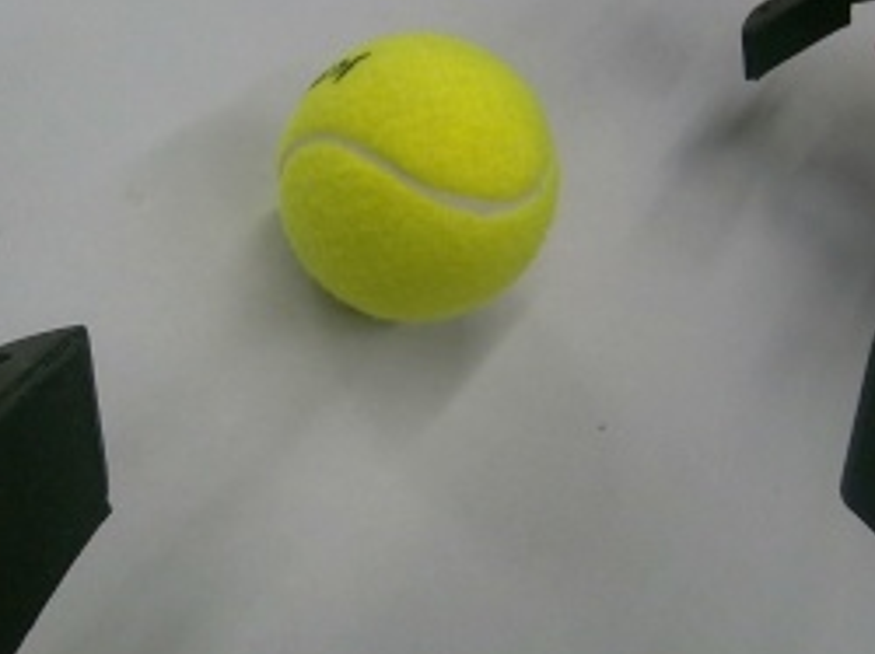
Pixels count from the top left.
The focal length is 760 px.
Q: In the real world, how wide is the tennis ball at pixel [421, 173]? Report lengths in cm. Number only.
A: 6.1
